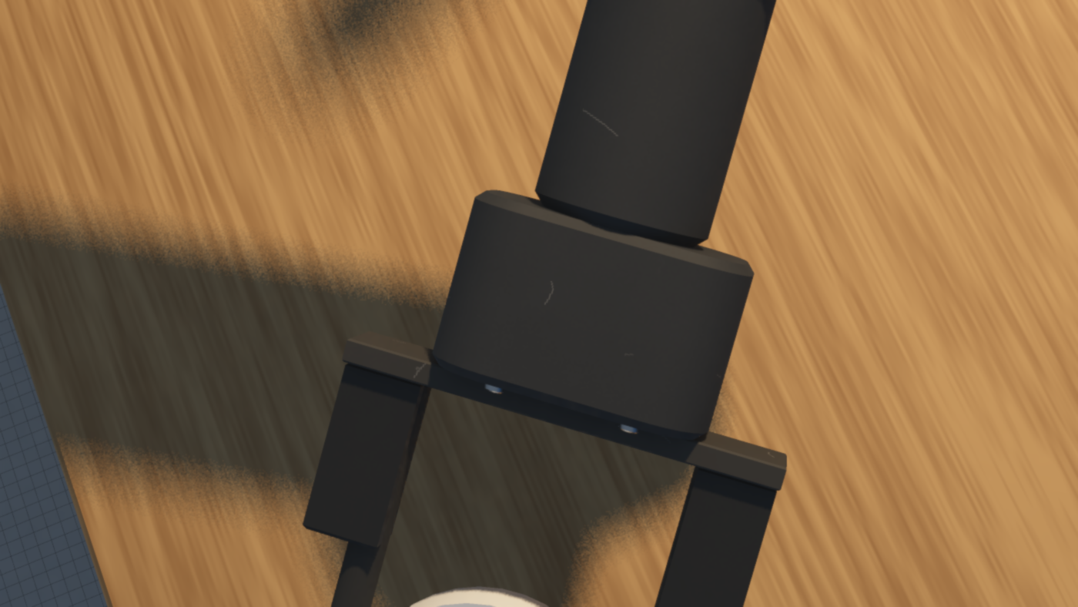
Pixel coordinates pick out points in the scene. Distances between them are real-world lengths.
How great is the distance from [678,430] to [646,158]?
65 mm

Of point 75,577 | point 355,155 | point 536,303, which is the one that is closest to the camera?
point 536,303

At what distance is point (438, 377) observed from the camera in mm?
469

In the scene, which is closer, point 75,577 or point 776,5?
point 776,5

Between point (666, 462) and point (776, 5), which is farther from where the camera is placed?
point (776, 5)

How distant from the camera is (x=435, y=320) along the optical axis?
0.616 metres

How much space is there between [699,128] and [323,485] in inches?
5.08

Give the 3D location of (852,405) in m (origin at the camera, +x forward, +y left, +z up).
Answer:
(0.599, -0.098, -0.032)

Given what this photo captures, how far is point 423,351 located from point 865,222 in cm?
19.5

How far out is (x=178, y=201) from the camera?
2.080 ft

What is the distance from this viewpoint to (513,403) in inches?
18.37

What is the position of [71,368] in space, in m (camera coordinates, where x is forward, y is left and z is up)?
(0.617, 0.151, -0.021)

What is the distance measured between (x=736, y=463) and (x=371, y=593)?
0.099 metres

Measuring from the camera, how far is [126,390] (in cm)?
61.3

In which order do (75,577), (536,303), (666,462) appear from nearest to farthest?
1. (536,303)
2. (666,462)
3. (75,577)

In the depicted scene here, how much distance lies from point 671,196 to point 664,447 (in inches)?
2.41

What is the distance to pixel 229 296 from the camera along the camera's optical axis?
24.49 inches

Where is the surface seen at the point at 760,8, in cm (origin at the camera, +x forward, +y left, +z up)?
(45.3, -5.2, 7.0)

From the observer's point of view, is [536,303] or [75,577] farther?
[75,577]

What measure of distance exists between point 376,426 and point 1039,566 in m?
0.225

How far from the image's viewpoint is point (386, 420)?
47.4cm

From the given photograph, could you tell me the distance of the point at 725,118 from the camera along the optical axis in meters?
0.455

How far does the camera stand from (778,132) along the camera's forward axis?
24.84 inches
